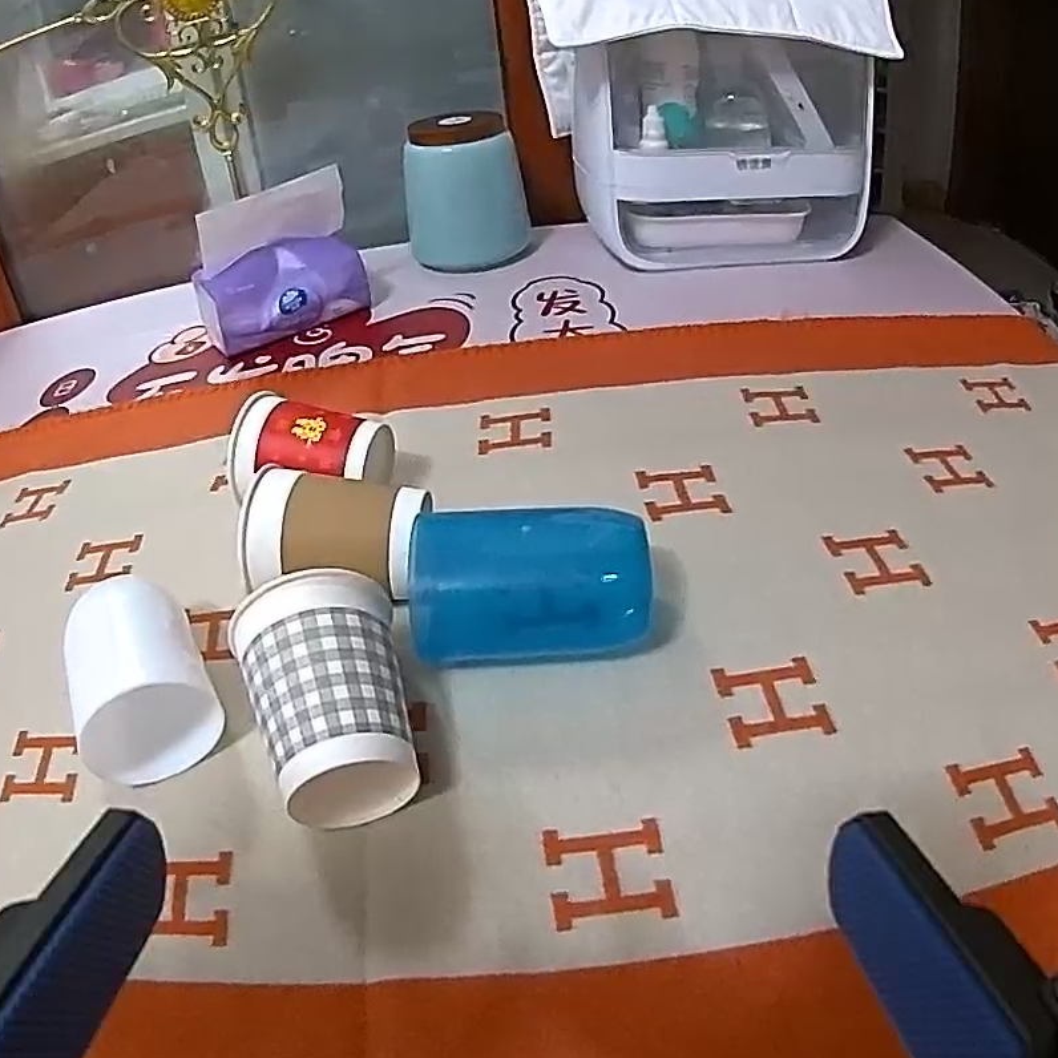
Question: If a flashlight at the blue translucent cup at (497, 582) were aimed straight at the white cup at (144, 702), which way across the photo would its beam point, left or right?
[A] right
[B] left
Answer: B

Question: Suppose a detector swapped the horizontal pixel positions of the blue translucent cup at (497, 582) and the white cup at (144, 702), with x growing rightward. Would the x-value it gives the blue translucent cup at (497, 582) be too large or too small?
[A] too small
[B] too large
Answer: A

